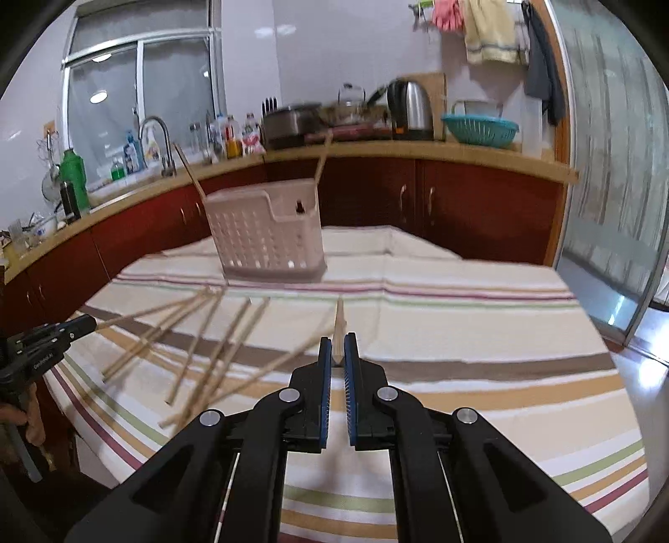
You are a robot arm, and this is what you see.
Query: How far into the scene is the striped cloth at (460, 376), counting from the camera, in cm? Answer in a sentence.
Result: The distance from the camera to the striped cloth at (460, 376) is 21.6 centimetres.
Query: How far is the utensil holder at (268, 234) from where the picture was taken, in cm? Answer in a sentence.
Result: From where the picture was taken, the utensil holder at (268, 234) is about 35.6 centimetres away.
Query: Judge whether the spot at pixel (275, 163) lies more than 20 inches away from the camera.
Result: Yep.
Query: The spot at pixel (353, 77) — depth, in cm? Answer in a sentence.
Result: The spot at pixel (353, 77) appears at a camera distance of 108.5 centimetres.
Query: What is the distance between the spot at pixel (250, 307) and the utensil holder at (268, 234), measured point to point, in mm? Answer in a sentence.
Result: In the real scene, the spot at pixel (250, 307) and the utensil holder at (268, 234) are separated by 108 millimetres, point to point.
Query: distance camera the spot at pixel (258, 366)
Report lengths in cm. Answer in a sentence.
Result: The z-distance from the camera to the spot at pixel (258, 366) is 25.6 centimetres.
